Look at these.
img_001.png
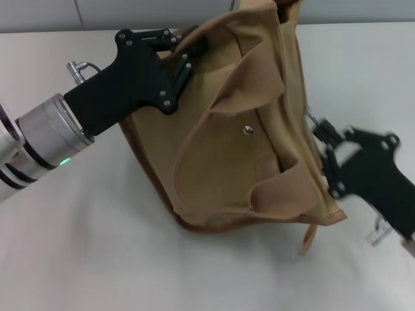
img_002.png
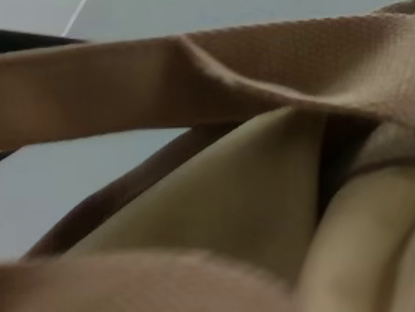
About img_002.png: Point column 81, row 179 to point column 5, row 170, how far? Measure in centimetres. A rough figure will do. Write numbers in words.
eleven centimetres
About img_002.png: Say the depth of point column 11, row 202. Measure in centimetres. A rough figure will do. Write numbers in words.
ninety-six centimetres
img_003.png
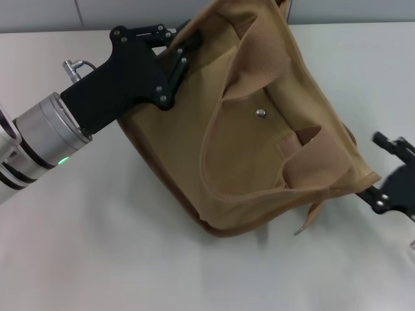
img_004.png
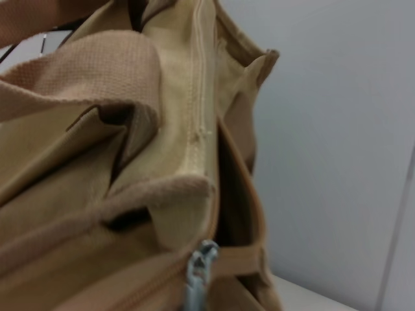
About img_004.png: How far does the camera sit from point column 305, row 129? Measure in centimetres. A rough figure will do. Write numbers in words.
fifty-nine centimetres
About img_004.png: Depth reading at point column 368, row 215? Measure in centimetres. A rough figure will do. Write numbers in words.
fifty-three centimetres
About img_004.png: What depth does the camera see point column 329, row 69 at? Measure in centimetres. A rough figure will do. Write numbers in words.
fifty-eight centimetres
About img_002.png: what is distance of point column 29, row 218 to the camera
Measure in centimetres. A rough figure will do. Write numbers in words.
ninety-three centimetres
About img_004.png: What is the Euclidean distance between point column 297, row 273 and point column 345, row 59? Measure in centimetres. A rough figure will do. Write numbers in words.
thirty-two centimetres
